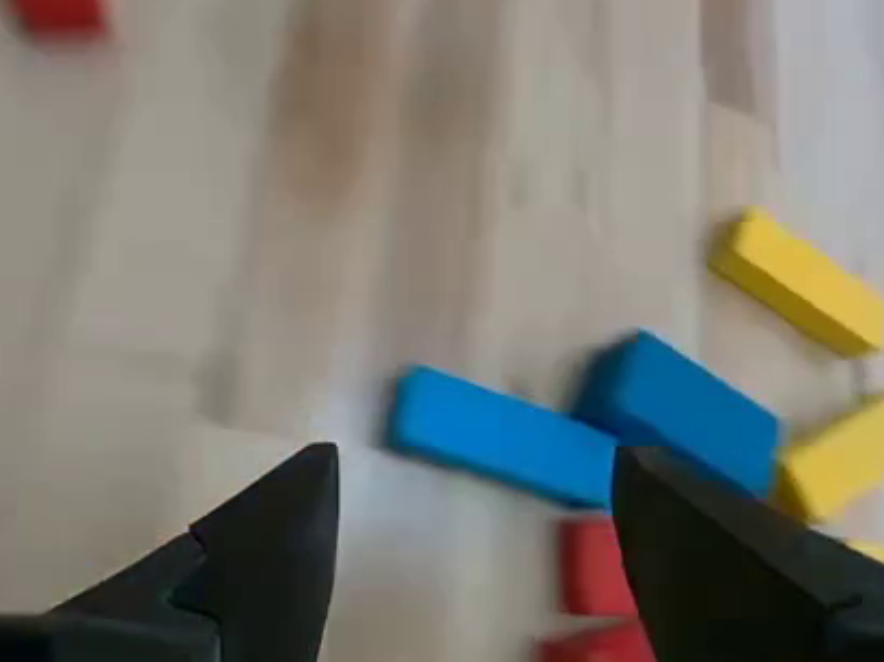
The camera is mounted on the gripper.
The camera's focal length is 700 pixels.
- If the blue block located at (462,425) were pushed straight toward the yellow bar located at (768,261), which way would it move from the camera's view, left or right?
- Right
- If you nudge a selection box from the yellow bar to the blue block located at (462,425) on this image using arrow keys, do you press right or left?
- Left
